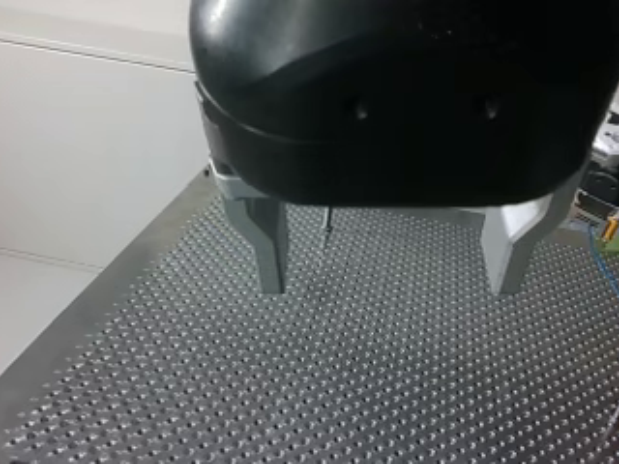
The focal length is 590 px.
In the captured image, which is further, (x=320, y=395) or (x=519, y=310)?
(x=519, y=310)

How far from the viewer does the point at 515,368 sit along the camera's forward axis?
2.220 ft

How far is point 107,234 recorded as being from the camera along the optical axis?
1863 millimetres

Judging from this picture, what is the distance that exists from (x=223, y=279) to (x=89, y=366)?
210 millimetres

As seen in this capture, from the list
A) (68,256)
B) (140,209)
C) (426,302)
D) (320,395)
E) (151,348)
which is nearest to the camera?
(320,395)

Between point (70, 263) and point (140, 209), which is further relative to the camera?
point (70, 263)

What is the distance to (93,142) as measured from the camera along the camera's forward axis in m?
1.705

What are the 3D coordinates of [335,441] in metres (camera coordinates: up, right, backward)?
(-0.203, 0.025, -0.562)

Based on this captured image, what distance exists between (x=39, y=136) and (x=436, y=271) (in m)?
1.344

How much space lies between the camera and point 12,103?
1.705 m

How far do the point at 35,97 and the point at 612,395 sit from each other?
159.9 cm

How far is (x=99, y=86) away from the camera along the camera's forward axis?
1611mm

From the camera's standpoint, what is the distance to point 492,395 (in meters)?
0.635

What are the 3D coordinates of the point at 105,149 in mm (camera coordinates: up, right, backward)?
(231, -573, -1709)

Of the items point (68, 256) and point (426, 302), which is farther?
point (68, 256)

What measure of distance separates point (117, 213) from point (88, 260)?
0.228m

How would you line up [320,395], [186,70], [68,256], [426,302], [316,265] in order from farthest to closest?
[68,256] > [186,70] > [316,265] > [426,302] > [320,395]

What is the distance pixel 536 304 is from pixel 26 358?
63.1 centimetres

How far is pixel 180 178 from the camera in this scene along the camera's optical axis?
1.692 meters

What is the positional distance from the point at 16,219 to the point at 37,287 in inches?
8.98

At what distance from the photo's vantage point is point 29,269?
1.920 meters

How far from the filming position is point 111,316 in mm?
697

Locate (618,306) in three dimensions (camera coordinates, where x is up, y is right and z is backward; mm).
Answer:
(-106, 438, -811)
